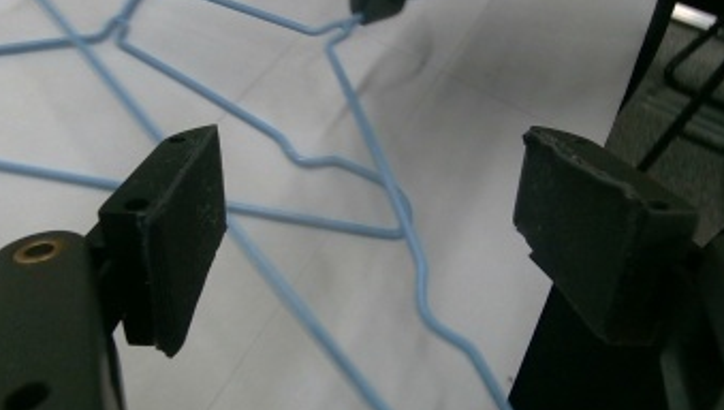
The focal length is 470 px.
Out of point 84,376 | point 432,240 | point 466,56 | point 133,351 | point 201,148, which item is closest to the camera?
point 84,376

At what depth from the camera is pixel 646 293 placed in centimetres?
8.3

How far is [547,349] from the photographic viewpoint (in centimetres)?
22.1

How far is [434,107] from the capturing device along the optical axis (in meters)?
0.285

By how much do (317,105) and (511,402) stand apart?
187mm

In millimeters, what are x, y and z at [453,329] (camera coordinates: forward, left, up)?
(221, -43, -59)

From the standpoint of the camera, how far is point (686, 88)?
117.8 cm

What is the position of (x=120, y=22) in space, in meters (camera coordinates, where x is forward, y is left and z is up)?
(0.289, 0.156, 0.118)

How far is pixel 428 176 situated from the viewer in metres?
0.260

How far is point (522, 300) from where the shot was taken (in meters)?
0.231

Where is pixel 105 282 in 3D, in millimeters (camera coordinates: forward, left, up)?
(74, 42, -13)

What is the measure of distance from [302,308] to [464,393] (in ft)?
0.268

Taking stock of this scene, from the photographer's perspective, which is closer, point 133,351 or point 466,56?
point 133,351

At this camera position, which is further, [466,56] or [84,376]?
[466,56]

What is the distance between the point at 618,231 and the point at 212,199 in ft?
0.270

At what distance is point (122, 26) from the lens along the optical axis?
0.288 meters

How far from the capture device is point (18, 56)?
271 mm

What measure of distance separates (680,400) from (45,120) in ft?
0.979

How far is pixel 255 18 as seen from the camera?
30.7 cm

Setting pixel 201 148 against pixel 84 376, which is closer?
pixel 84 376

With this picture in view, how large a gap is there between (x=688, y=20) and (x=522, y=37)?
118.5 cm

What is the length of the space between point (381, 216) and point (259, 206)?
0.209 ft

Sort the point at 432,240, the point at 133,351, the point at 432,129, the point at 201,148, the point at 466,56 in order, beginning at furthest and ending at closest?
1. the point at 466,56
2. the point at 432,129
3. the point at 432,240
4. the point at 133,351
5. the point at 201,148
